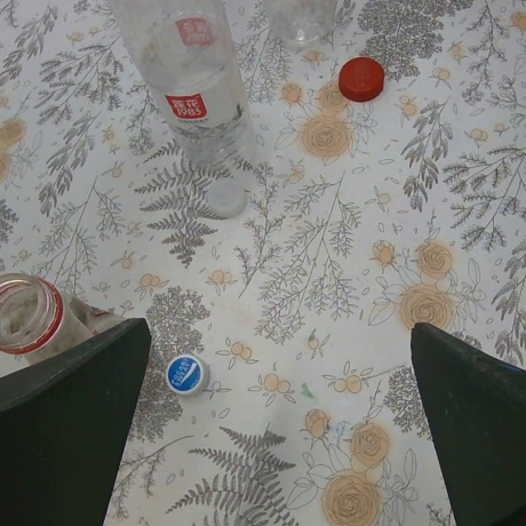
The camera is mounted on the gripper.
Q: On a round trip from its current spot to the bottle seen at (178, 41) and back, does the gripper's return leg head left in the camera view?
A: no
Q: Counting sideways only, which of the red cap seen at (361, 76) or the bottle seen at (178, 41) sits farther from the left side of the frame?
A: the red cap
Q: To get the red cap seen at (361, 76) out of the picture by the shortest sideways route, do I slide it right or left?
A: right
